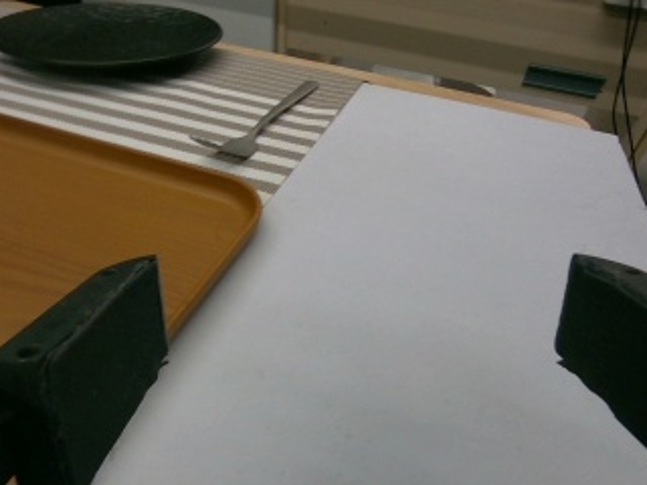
### Which is the closer of the two, the spot at (514,182) or the spot at (63,180)?
The spot at (63,180).

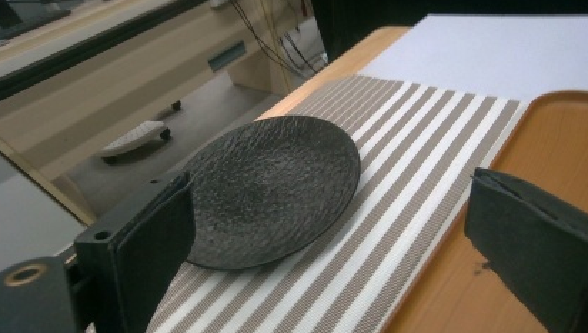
### Which is the closer of the two, the spot at (24,225) or the spot at (334,222)?
The spot at (334,222).

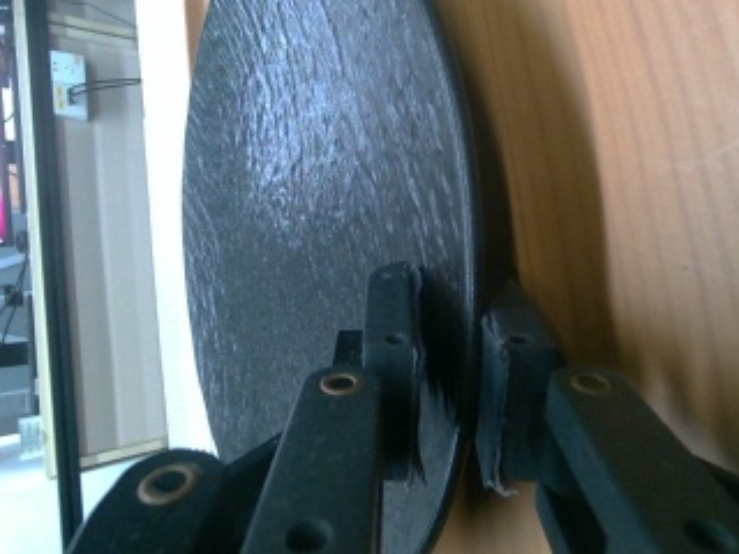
### Which is the closer of the two, the spot at (329,243) or the spot at (573,229)?
The spot at (573,229).

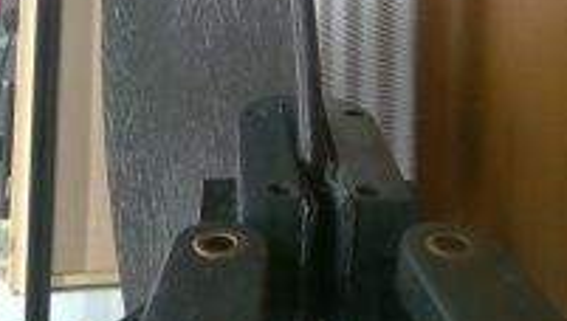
### Which is the closer of the two, the spot at (303,181) or the spot at (198,66)?
The spot at (303,181).

